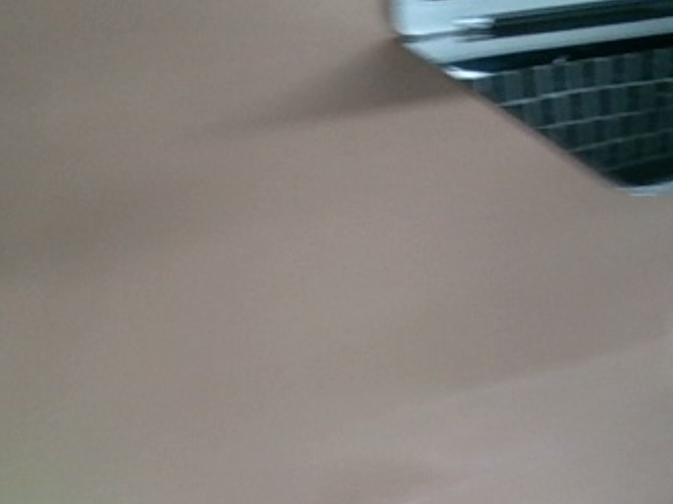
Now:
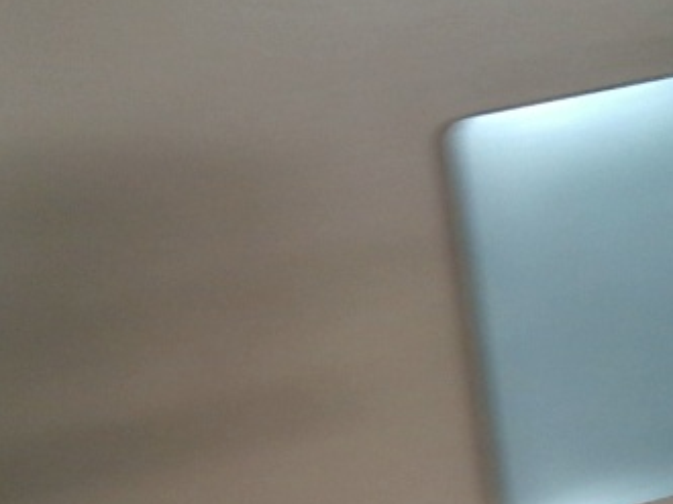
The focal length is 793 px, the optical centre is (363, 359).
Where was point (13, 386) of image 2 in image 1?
out of view
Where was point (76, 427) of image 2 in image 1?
out of view
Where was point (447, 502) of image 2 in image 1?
out of view
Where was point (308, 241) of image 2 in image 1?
out of view
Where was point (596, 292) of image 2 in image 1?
out of view
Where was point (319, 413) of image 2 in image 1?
out of view
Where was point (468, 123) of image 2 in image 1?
out of view
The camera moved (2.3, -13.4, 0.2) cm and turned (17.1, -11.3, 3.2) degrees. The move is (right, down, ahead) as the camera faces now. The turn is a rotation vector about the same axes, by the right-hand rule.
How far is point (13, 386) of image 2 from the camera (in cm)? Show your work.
In image 1: out of view, so can't triangulate
Estimated depth ≈ 34.4 cm
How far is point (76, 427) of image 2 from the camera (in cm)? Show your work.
In image 1: out of view, so can't triangulate
Estimated depth ≈ 35.6 cm
